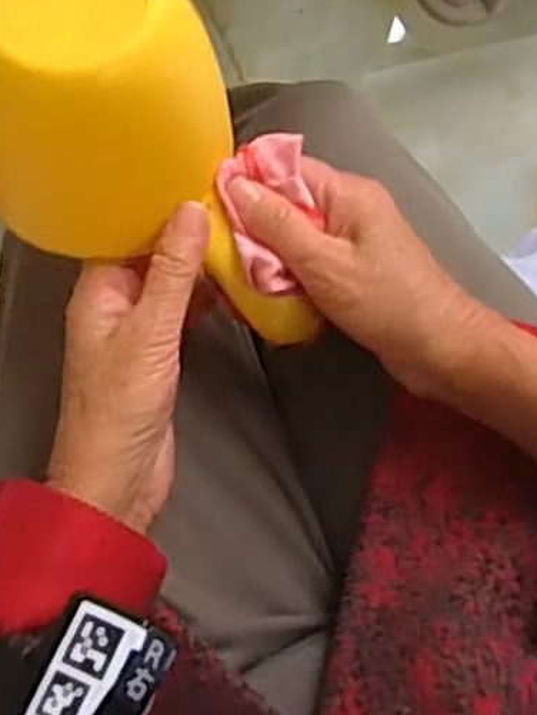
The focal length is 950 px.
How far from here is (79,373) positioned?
0.36 m

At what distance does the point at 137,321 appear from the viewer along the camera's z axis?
0.36 meters

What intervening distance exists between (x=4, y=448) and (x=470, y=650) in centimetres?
23.0

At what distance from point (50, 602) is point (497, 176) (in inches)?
30.69

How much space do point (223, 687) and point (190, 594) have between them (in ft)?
0.15

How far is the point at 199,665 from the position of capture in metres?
0.37

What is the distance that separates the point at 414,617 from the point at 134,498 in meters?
0.11

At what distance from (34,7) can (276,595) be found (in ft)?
0.82

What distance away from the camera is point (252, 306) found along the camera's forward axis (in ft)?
1.27

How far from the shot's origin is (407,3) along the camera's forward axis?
99.4 centimetres

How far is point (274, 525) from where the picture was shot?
417 mm

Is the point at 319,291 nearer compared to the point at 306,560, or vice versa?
the point at 319,291

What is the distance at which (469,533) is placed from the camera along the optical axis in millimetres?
379

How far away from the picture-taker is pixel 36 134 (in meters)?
0.35

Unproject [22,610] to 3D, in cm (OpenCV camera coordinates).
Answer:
(-8.0, 7.9, 32.6)

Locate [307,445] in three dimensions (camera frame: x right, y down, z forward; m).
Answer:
(0.018, 0.038, 0.447)

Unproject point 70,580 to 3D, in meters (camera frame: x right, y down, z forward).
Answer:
(-0.065, 0.071, 0.331)

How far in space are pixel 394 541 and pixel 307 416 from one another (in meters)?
0.09

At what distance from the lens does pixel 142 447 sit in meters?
0.35

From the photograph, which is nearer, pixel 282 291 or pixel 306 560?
pixel 282 291
